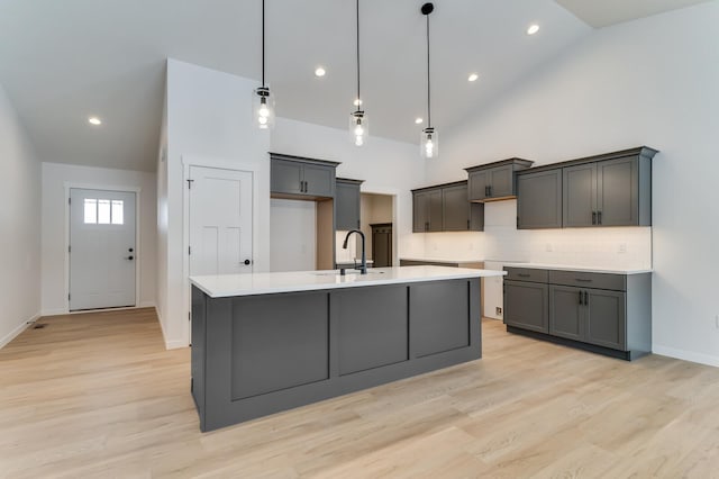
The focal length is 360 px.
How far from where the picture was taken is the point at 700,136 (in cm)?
369

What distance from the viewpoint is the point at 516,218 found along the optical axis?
5.34 m

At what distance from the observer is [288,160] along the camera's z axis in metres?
4.98

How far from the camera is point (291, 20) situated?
3754 mm

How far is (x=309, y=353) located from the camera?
272cm

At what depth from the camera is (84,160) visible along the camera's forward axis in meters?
5.97

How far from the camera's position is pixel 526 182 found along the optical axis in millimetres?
4973

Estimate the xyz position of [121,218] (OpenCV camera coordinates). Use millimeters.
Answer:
(-4338, -379, 6539)

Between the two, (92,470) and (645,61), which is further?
(645,61)

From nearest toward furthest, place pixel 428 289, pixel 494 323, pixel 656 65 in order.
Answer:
pixel 428 289 < pixel 656 65 < pixel 494 323

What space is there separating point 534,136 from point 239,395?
16.5 feet

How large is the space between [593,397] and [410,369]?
145cm

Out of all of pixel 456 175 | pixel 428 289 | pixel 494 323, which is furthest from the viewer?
pixel 456 175

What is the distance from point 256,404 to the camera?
2.48 m

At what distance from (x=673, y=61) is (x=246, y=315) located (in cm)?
503

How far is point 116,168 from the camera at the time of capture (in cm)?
641

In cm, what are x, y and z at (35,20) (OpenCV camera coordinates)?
(-298, -201, 330)

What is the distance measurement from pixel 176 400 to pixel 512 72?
18.7 feet

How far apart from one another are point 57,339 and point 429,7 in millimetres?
5928

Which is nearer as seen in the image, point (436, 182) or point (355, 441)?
point (355, 441)

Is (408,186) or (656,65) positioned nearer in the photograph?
(656,65)

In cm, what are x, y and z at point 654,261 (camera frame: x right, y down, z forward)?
(330, 24, 400)

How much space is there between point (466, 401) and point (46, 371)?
383 cm
